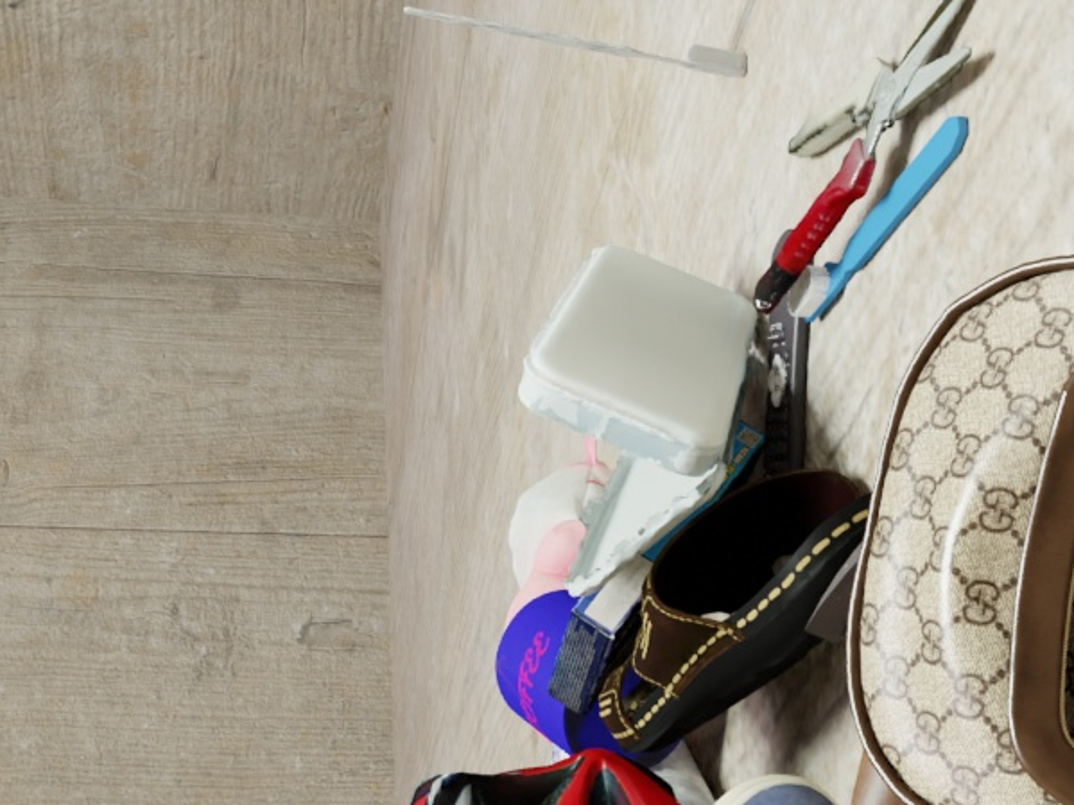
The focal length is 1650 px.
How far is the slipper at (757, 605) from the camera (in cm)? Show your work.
Edge pixels: (598, 720), (863, 489)
True span parallel to the image plane ≈ 15.0 cm
Span in pixels = √((863 − 598)² + (720 − 489)²) = 352 px
Distance = focal length × true span / span in pixels = 1650 × 15.0 / 352 = 70.3 cm
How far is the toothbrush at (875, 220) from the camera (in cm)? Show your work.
Edge pixels: (967, 119), (800, 317)
True span parallel to the image plane ≈ 10.6 cm
Span in pixels = √((967 − 800)² + (317 − 119)²) = 259 px
Distance = focal length × true span / span in pixels = 1650 × 10.6 / 259 = 67.5 cm
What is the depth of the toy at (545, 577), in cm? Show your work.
Edge pixels: (591, 439), (562, 751)
True span parallel to the image plane ≈ 20.1 cm
Span in pixels = √((591 − 562)² + (751 − 439)²) = 313 px
Distance = focal length × true span / span in pixels = 1650 × 20.1 / 313 = 106.0 cm
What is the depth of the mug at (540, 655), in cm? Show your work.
Edge pixels: (531, 599), (647, 766)
True span parallel to the image plane ≈ 11.0 cm
Span in pixels = √((647 − 531)² + (766 − 599)²) = 203 px
Distance = focal length × true span / span in pixels = 1650 × 11.0 / 203 = 89.4 cm
